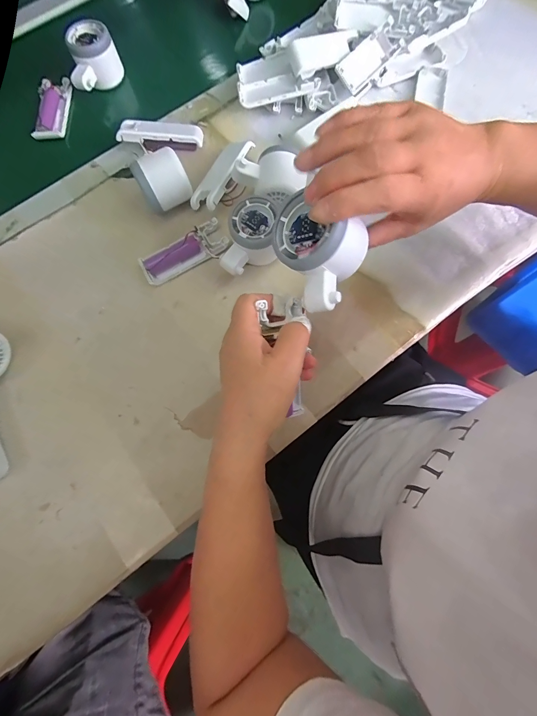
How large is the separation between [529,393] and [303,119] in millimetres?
419

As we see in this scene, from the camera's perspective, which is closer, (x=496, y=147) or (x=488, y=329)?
(x=496, y=147)

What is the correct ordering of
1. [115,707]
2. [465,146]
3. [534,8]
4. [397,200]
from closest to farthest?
[397,200], [465,146], [115,707], [534,8]

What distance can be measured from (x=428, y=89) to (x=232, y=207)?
0.319m

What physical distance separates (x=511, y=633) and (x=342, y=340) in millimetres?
254

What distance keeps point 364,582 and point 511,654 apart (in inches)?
7.86

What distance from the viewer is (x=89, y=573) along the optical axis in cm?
30.9

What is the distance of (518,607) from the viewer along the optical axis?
15.7cm

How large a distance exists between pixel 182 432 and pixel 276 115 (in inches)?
16.74

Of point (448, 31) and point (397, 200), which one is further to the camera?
point (448, 31)

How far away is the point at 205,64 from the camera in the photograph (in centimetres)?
75.2

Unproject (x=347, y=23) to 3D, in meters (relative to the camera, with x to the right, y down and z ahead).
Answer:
(0.104, -0.440, 0.426)

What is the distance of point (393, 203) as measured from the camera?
0.200 meters

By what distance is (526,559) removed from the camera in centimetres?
17.0

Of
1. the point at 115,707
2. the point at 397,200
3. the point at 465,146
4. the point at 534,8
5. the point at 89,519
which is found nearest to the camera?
the point at 397,200

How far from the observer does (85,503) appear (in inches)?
12.74

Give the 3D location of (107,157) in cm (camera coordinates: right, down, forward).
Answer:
(-21.4, -26.7, 43.1)

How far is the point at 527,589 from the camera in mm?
159

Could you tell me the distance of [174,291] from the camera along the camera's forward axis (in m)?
0.379

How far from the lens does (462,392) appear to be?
44.1 cm

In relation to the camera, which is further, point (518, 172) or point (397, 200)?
point (518, 172)

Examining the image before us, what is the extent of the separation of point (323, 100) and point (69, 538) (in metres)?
0.589

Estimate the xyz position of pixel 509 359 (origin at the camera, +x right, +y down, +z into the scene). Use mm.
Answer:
(414, 2, 557)
